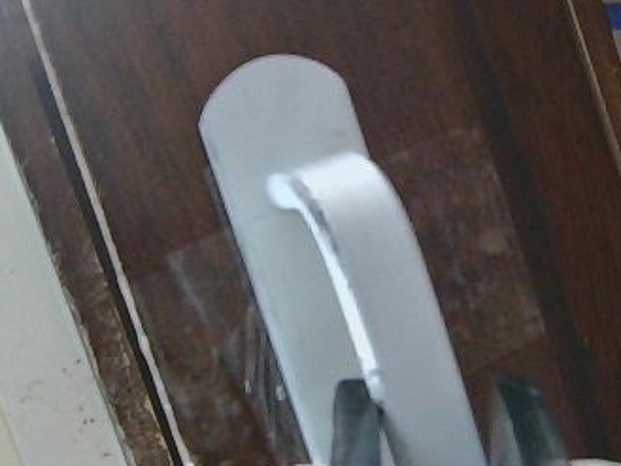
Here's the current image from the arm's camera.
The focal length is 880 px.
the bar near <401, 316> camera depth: 5.6 inches.
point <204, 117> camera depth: 6.5 inches.
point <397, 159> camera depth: 7.3 inches.
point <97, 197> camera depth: 6.7 inches.
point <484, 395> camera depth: 7.9 inches.
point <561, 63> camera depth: 12.0 inches.
